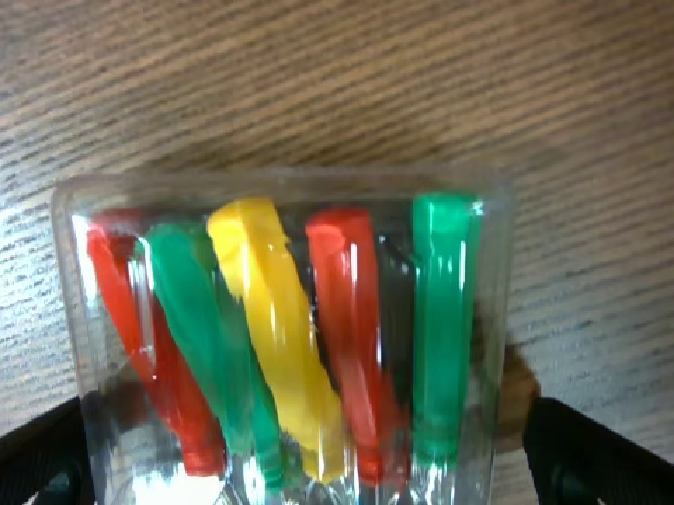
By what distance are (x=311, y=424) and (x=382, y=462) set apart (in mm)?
15

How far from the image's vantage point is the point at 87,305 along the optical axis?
0.292 feet

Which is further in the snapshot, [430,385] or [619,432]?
[619,432]

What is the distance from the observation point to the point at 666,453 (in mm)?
103

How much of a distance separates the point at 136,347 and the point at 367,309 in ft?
0.123

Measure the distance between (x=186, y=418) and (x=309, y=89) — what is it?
2.41 inches

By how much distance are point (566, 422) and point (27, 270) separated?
0.348 feet

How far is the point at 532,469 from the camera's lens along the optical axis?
94 mm

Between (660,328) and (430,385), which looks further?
(660,328)

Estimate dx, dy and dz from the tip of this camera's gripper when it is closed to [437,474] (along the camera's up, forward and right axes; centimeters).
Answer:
(-0.5, -1.4, 2.2)

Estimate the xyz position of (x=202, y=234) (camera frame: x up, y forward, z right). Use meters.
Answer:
(0.003, 0.067, -0.020)

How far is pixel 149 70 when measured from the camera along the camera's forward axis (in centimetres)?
8.1

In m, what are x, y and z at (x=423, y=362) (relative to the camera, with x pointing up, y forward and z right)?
(-0.018, 0.075, 0.014)

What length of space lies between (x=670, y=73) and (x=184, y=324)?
9.7 cm

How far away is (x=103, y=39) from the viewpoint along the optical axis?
0.079 metres

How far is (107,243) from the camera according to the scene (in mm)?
68

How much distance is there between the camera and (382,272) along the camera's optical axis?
0.235ft

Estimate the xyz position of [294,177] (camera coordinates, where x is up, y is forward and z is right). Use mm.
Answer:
(14, 85, -8)

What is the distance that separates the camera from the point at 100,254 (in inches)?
2.69

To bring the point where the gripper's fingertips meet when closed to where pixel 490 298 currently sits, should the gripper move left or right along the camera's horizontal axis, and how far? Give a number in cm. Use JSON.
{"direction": "right", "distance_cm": 3.5}

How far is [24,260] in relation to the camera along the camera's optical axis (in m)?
0.087

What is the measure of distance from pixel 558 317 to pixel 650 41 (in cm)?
5.4

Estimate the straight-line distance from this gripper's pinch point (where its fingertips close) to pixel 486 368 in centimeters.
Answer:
3.7
